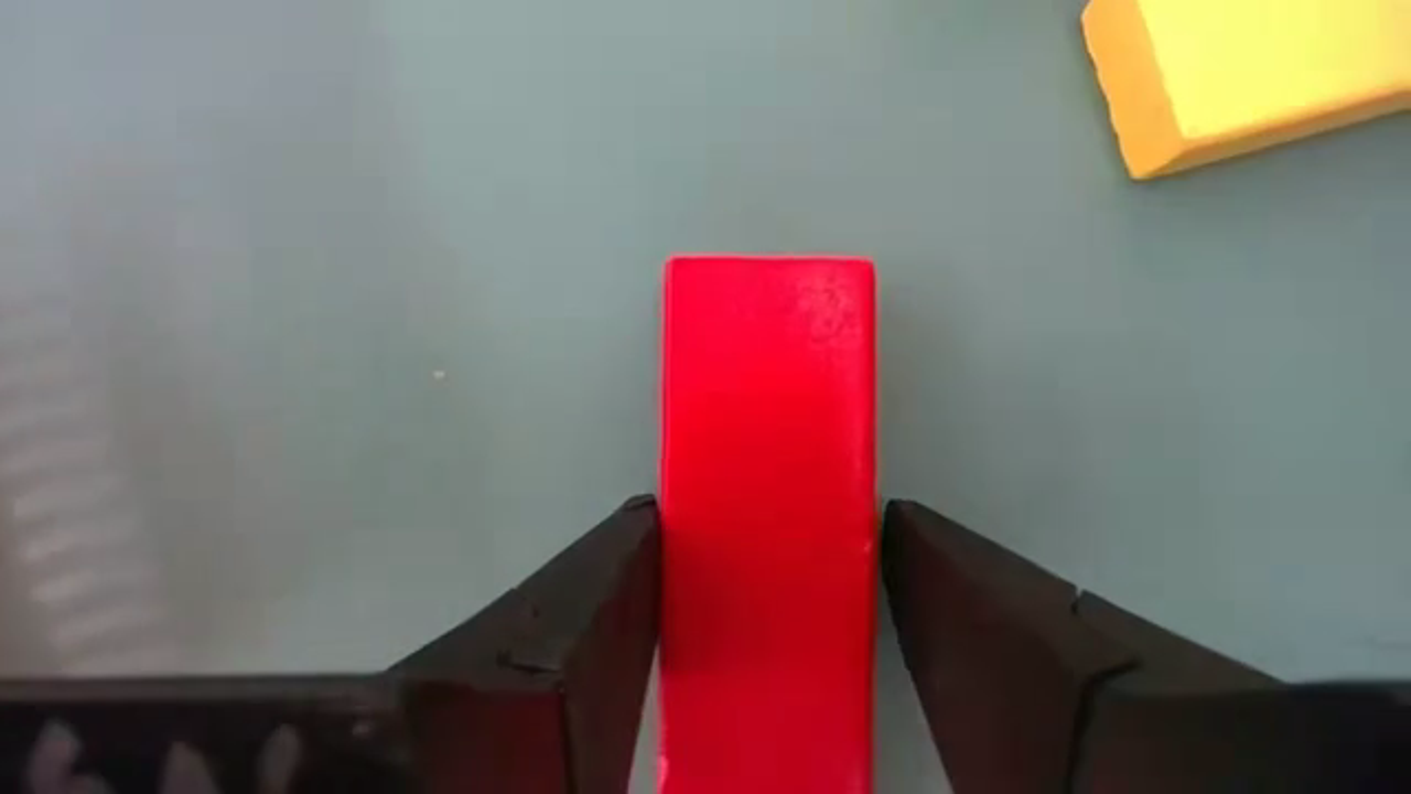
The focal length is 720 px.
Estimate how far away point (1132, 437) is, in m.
0.105
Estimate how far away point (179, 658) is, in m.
0.108
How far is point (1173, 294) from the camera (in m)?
0.106
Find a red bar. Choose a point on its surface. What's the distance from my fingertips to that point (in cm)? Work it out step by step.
Where the fingertips would meet: pixel (778, 528), depth ~ 11.0 cm
Red bar: pixel (766, 318), depth ~ 9.0 cm
Ahead = object depth - fingertip depth = 9.0 - 11.0 = -2.0 cm
Right of the fingertips ~ -0.3 cm
Down from the fingertips ~ -3.0 cm
Straight-line distance = sqrt(ahead**2 + right**2 + down**2) = sqrt((-2.0)**2 + (-0.3)**2 + (-3.0)**2) = 3.6 cm
